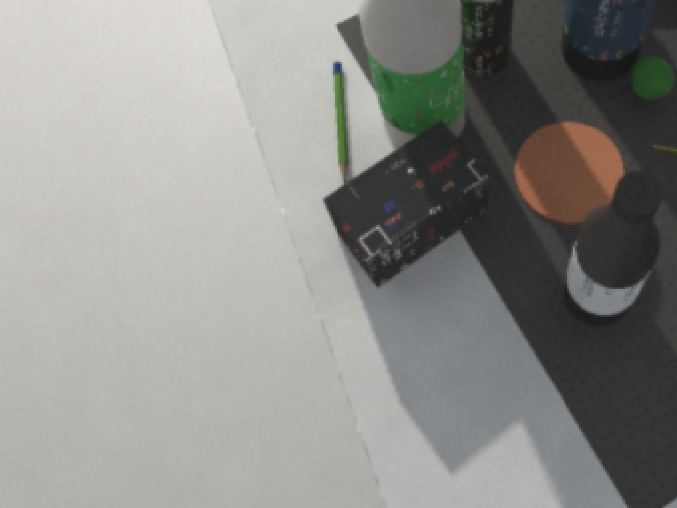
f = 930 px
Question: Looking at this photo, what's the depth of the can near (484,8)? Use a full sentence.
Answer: From where the picture was taken, the can near (484,8) is about 75.1 cm away.

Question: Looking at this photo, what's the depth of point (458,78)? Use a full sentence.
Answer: From where the picture was taken, point (458,78) is about 75.4 cm away.

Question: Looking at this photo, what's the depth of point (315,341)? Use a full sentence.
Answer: From where the picture was taken, point (315,341) is about 153.8 cm away.

